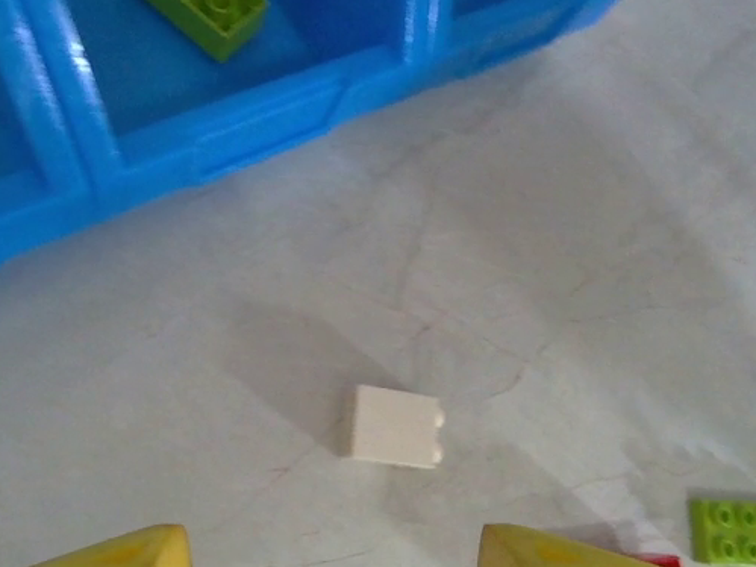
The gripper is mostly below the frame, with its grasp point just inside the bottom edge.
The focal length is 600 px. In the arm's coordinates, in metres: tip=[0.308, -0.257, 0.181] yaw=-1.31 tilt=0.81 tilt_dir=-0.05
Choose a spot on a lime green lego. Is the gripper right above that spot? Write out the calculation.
Lime green lego: at (734, 534)
Where the gripper would land: (212, 538)
Offset right in the image: about 0.263 m
Offset up in the image: about -0.004 m
Image right, in the arm's axes = (cos(yaw), sin(yaw)) = (cos(-1.31), sin(-1.31)) = (0.258, -0.966)
Image up, in the arm's axes = (-sin(yaw), cos(yaw)) = (0.966, 0.258)
Move = offset right * image right + offset up * image up = 0.263 * (0.258, -0.966) + (-0.004) * (0.966, 0.258) = (0.064, -0.255) m
New position = tip + move = (0.308, -0.257) + (0.064, -0.255) = (0.372, -0.512) m
Length of the move = sqrt(0.064^2 + (-0.255)^2) = 0.263 m
Lined up (within 0.02 m)? 0.263 >= 0.02, so no
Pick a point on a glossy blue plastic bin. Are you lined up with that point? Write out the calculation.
Glossy blue plastic bin: at (32, 103)
Where the gripper would land: (212, 538)
Offset right in the image: about -0.069 m
Offset up in the image: about 0.124 m
Image right, in the arm's axes = (cos(yaw), sin(yaw)) = (cos(-1.31), sin(-1.31)) = (0.258, -0.966)
Image up, in the arm's axes = (-sin(yaw), cos(yaw)) = (0.966, 0.258)
Move = offset right * image right + offset up * image up = -0.069 * (0.258, -0.966) + 0.124 * (0.966, 0.258) = (0.102, 0.099) m
New position = tip + move = (0.308, -0.257) + (0.102, 0.099) = (0.410, -0.158) m
Length of the move = sqrt(0.102^2 + 0.099^2) = 0.142 m
Lined up (within 0.02 m)? 0.142 >= 0.02, so no
